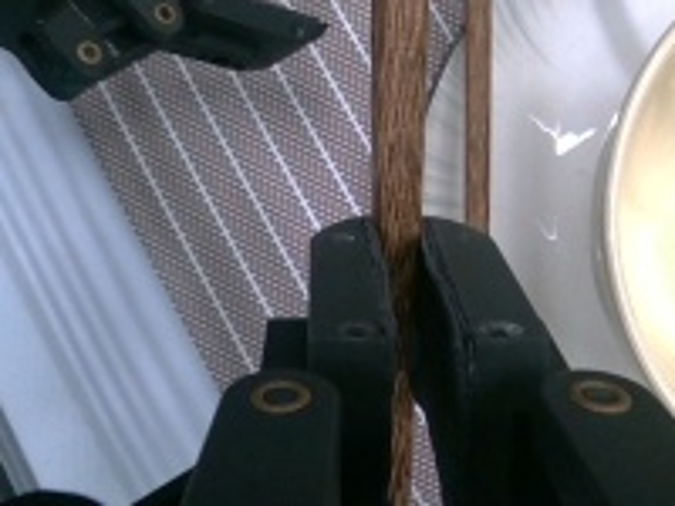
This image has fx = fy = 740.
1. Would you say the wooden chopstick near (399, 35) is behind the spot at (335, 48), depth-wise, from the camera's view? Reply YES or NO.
NO.
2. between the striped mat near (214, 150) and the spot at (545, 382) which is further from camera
the striped mat near (214, 150)
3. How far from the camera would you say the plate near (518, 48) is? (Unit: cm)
It's roughly 20.6 centimeters from the lens.
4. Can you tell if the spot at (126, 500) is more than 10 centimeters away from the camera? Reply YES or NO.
YES.
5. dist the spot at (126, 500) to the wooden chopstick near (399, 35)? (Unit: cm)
I'd say 18.6 centimeters.
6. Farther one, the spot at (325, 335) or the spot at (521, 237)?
The farther one is the spot at (521, 237).
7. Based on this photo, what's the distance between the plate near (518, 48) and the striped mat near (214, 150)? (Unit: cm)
About 9.5 centimeters apart.
